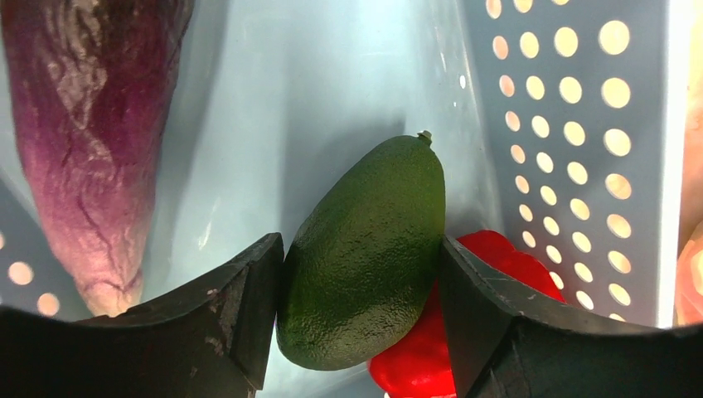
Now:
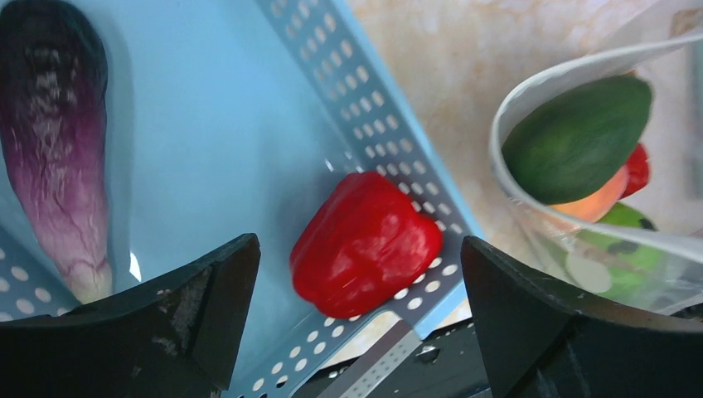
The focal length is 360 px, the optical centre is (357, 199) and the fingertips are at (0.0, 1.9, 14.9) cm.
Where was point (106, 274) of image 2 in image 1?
[135, 293]
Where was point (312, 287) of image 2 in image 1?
[393, 383]
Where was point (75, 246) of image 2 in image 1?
[98, 263]
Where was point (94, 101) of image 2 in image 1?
[164, 55]
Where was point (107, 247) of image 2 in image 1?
[142, 258]
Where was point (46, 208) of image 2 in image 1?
[65, 211]
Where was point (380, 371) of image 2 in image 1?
out of view
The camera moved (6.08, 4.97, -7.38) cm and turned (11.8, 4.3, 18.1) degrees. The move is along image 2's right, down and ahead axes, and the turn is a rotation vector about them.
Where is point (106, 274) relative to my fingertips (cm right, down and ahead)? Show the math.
Match in image 1: (135, 293)
Lens distortion: small
Without the rotation = (135, 293) rotated by (-11.8, -4.3, -18.1) degrees = (130, 467)
Parallax in y = 467 - 274 = 193 px
Pixels from centre = 467 - 199 = 268 px
Depth = (focal length × move down - pixels from centre × move ahead) / parallax = (360 × 4.97 - 268 × (-7.38)) / 193 = (1789.2 - (-1977.84)) / 193 = 3767.04 / 193 = 19.5 cm
Right of the camera ≈ -13.8 cm
Down from the camera ≈ 4.1 cm
Offset = (right, down, depth) - fingertips = (-13.8, 4.1, 19.5) - (0.0, 1.9, 14.9) = (-13.8, 2.2, 4.6) cm
Would the fingertips close on that exact spot? no
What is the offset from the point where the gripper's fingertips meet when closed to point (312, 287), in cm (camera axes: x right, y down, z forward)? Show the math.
Match in image 1: (393, 383)
Lens distortion: small
Without the rotation = (393, 383) rotated by (-11.8, -4.3, -18.1) degrees = (444, 465)
Parallax in y = 465 - 287 = 178 px
Pixels from centre = 465 - 199 = 266 px
Depth = (focal length × move down - pixels from centre × move ahead) / parallax = (360 × 4.97 - 266 × (-7.38)) / 178 = (1789.2 - (-1963.08)) / 178 = 3752.28 / 178 = 21.1 cm
Right of the camera = (x - centre x) × depth / focal length = (312 - 357) × 21.1 / 360 = -2.6 cm
Down from the camera = (y - centre y) × depth / focal length = (287 - 199) × 21.1 / 360 = 5.2 cm
Offset = (right, down, depth) - fingertips = (-2.6, 5.2, 21.1) - (0.0, 1.9, 14.9) = (-2.6, 3.3, 6.2) cm
Would the fingertips close on that exact spot? no
